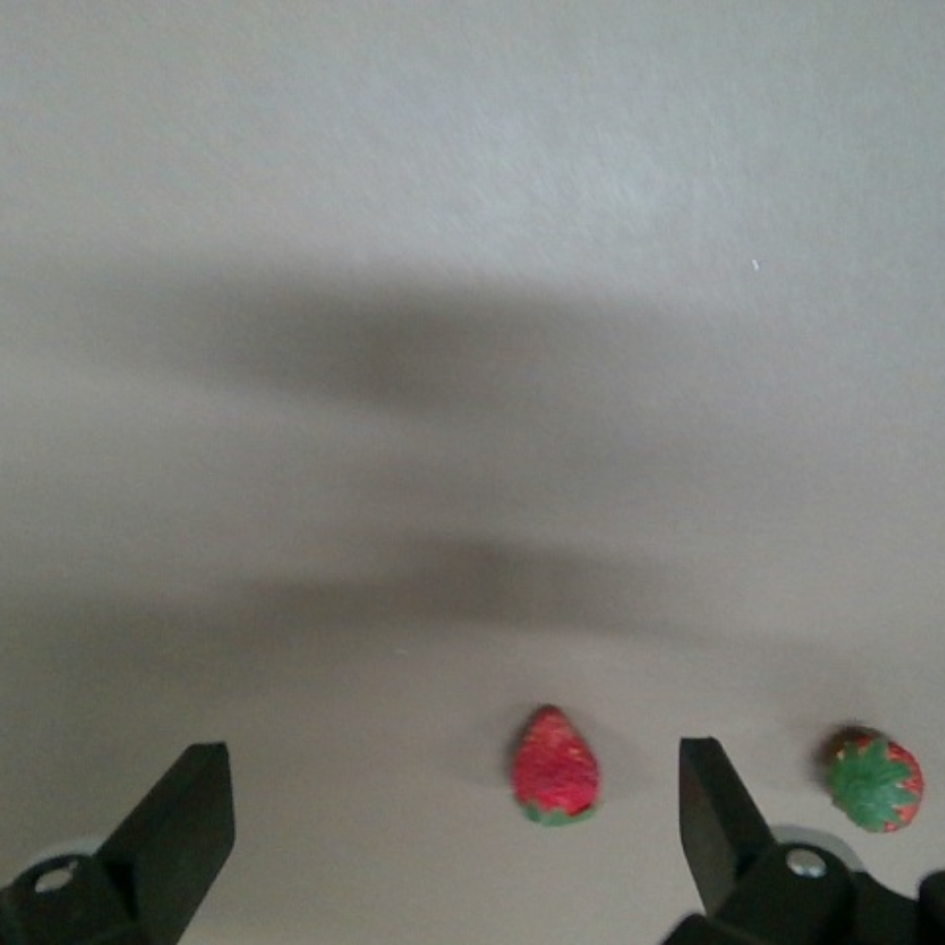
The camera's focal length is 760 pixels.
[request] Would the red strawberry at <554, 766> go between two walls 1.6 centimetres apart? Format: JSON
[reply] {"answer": false}
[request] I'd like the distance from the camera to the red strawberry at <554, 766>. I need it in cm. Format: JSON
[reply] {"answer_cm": 25.8}
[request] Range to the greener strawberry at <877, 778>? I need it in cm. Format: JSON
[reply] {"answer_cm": 25.7}
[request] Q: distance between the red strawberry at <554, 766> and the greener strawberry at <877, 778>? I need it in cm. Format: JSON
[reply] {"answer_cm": 11.0}
